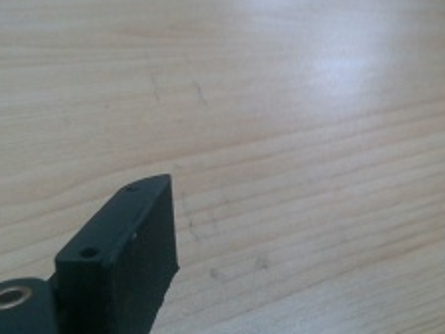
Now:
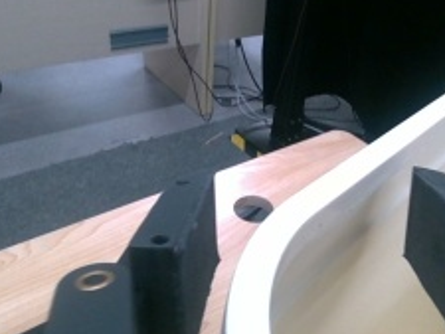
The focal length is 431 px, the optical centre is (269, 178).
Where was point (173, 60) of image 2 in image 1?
out of view
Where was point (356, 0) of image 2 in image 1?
out of view
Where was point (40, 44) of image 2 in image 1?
out of view
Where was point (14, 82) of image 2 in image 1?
out of view
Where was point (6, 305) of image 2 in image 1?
out of view
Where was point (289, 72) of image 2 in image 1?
out of view
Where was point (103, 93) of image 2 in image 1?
out of view
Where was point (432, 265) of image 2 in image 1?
on the gripper
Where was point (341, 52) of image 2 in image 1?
out of view
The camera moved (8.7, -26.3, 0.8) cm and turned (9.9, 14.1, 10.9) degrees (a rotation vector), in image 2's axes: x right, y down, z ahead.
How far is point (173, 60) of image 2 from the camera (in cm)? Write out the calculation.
In image 1: out of view, so can't triangulate
Estimated depth: about 179.1 cm
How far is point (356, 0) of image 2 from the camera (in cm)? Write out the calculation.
In image 1: out of view, so can't triangulate
Estimated depth: about 140.5 cm
